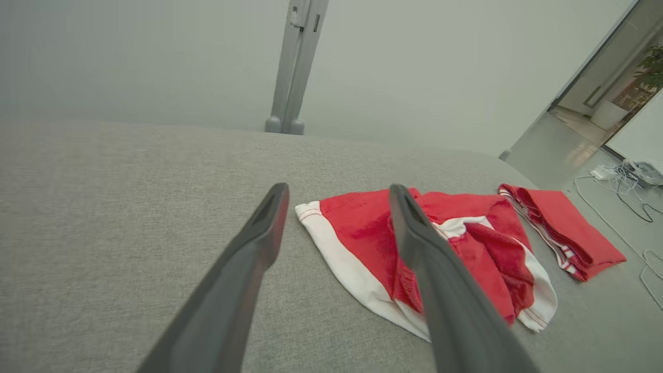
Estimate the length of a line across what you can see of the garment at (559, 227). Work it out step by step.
Actual size ~ 17.2 cm
Edges: (520, 187), (601, 270)
Apparent size = sqrt((601 - 520)**2 + (270 - 187)**2) = 116 px
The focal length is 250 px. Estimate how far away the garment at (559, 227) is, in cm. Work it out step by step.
Distance = focal length * actual size / apparent size = 250 * 17.2 / 116 = 37.1 cm
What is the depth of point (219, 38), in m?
0.520
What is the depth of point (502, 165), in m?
0.601
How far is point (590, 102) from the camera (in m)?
3.809
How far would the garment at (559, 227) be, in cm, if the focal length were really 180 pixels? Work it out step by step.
Distance = focal length * actual size / apparent size = 180 * 17.2 / 116 = 26.7 cm
